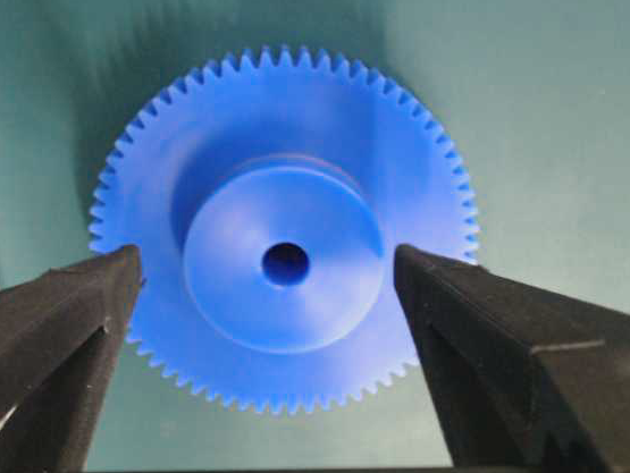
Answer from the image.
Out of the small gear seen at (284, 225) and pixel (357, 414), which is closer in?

the small gear seen at (284, 225)

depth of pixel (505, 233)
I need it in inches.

8.2 in

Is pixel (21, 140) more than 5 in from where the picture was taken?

yes

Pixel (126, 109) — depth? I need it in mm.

190 mm

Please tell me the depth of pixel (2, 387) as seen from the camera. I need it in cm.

10.1 cm

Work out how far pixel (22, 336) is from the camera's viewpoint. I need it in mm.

107 mm

